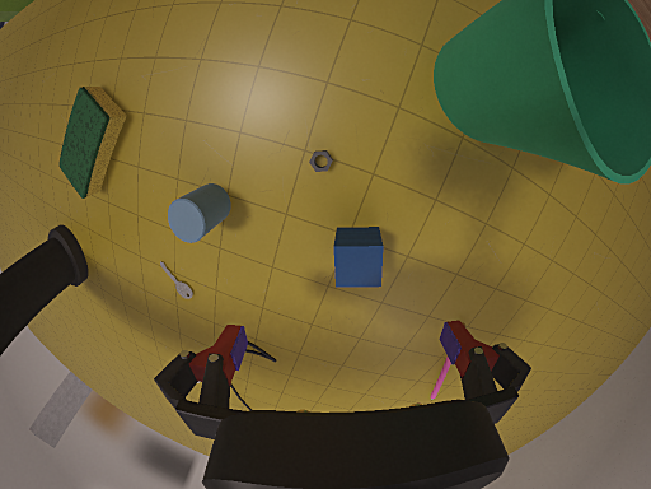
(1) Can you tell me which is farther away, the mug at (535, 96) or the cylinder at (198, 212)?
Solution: cylinder
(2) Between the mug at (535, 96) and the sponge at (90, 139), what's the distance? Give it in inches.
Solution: 10.9
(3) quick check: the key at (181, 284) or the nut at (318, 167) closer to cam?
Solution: nut
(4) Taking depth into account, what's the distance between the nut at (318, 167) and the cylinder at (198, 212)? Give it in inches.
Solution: 3.1
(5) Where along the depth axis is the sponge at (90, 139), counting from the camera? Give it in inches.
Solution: 5.4
